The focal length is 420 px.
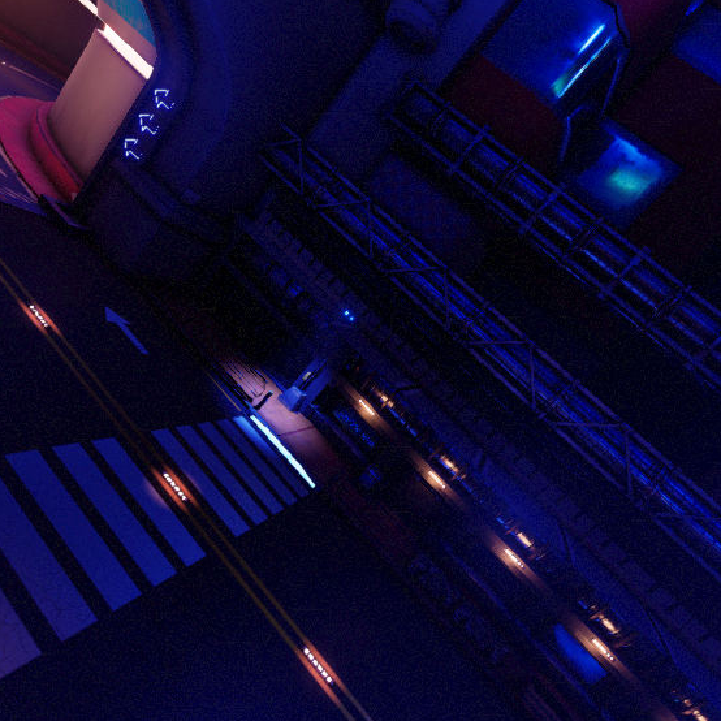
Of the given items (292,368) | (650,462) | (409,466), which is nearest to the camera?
(650,462)

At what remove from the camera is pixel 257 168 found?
76.3 feet

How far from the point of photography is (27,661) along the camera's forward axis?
731cm

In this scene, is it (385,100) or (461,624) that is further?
(385,100)

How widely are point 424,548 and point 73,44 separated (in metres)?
64.6

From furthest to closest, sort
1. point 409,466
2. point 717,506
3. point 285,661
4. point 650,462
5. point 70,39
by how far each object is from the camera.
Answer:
1. point 70,39
2. point 409,466
3. point 650,462
4. point 717,506
5. point 285,661

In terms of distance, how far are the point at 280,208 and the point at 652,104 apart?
2583cm

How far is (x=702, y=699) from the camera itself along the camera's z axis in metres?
16.1

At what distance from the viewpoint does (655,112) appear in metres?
27.7

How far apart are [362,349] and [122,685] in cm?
1264

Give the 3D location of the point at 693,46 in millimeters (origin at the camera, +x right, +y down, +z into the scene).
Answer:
(21939, -20593, 27398)

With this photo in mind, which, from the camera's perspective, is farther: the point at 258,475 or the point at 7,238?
the point at 7,238

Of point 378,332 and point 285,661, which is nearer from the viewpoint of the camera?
point 285,661

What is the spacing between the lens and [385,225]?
21304mm

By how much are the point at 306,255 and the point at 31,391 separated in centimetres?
1412

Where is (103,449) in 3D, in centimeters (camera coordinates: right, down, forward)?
(-728, 258, 1212)

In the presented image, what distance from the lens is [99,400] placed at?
13602 millimetres

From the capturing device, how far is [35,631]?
772 cm

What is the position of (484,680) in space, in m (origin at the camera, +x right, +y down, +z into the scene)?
(4.81, 12.35, 15.25)

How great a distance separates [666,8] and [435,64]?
1240cm

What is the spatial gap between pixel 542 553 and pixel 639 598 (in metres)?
4.14

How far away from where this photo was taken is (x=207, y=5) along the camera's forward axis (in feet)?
54.2

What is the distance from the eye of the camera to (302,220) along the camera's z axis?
2324 centimetres
